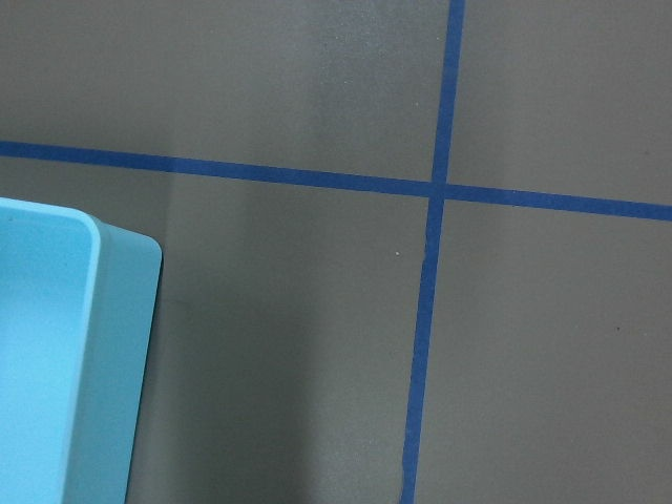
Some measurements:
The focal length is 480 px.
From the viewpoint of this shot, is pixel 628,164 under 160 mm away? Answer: No
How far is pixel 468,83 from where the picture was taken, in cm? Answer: ~32.1 cm
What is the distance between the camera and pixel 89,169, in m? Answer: ~0.326 m
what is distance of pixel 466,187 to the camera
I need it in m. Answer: ~0.321 m
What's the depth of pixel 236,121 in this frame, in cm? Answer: ~32.4 cm
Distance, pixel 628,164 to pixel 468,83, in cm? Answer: ~11.8 cm
